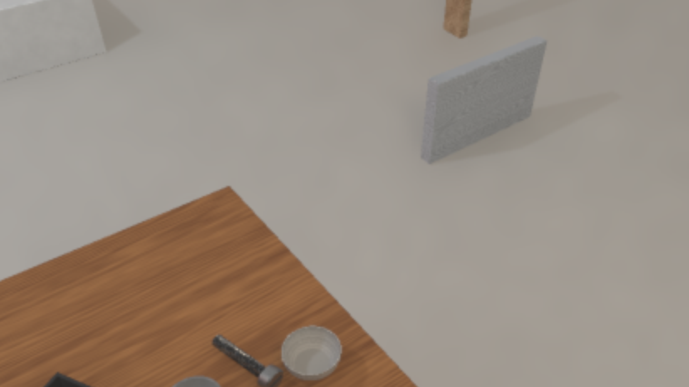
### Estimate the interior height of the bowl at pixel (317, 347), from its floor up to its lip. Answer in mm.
33

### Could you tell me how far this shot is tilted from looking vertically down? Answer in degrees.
50

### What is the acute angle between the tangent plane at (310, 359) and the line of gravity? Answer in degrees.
89

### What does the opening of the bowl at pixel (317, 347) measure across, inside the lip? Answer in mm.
86

